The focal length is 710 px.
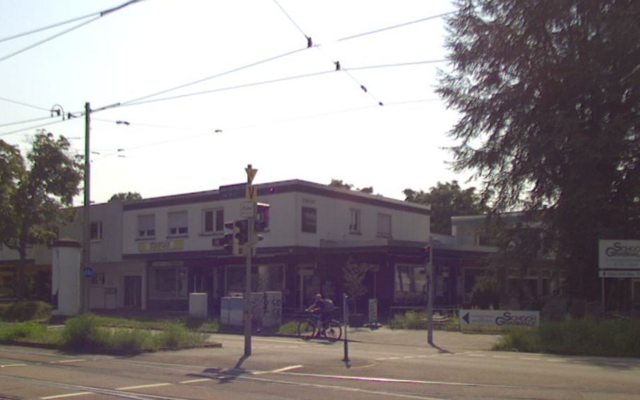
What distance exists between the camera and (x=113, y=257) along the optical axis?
43.9 metres

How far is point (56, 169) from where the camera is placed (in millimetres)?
40014

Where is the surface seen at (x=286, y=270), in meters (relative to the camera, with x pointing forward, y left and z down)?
(38.07, 1.87, 3.71)

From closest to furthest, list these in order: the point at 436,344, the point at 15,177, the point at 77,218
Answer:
the point at 436,344, the point at 15,177, the point at 77,218

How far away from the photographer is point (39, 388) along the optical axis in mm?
10823

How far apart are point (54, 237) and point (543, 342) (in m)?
32.7

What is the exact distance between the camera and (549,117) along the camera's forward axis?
3543cm

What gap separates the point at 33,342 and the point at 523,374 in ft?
41.5

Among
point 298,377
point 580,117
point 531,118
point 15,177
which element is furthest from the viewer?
point 15,177

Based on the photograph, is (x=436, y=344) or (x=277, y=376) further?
(x=436, y=344)

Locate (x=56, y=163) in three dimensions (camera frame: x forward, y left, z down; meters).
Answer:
(39.21, 14.91, -2.04)

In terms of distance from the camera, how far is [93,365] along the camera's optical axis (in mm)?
14634

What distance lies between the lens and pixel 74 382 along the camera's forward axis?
11713 mm

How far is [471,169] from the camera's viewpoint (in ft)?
117

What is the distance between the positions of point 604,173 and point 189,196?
838 inches

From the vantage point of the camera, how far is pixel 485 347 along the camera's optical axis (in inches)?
900

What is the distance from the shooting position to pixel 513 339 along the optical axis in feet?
73.0

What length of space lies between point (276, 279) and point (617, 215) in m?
20.4

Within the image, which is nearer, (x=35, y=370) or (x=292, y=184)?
(x=35, y=370)

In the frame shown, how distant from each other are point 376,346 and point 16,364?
1228 centimetres

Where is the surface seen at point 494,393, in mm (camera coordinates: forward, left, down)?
(11292, -2750, 2990)

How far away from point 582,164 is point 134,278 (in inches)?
1115

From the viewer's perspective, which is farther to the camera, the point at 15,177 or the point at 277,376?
the point at 15,177
